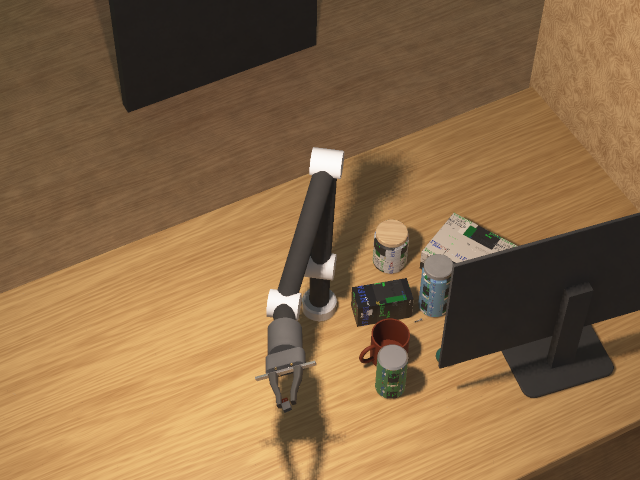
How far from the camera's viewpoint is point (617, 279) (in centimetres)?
301.9

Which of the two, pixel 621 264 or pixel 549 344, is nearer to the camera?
pixel 621 264

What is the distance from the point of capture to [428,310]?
3.239 meters

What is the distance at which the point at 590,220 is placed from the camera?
11.298ft

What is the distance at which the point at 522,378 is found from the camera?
123.99 inches

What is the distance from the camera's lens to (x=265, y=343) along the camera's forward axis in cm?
321.0

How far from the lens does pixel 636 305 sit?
3.134 meters

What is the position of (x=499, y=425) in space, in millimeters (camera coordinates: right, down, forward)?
(387, 400, 3086)

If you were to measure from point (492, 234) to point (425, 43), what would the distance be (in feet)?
5.201

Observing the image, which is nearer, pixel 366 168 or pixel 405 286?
pixel 405 286

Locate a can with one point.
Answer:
(391,371)

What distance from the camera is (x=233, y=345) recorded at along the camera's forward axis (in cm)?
320.5

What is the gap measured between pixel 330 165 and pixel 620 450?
53.92 inches

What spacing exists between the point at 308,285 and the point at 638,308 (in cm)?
74.7

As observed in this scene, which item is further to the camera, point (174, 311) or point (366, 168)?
point (366, 168)

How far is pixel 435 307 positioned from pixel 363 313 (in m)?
0.165

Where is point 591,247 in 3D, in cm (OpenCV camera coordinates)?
(54.8, 1.5, 288.6)

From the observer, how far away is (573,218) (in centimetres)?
344.7

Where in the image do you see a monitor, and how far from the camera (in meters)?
(545, 305), 3.000 meters
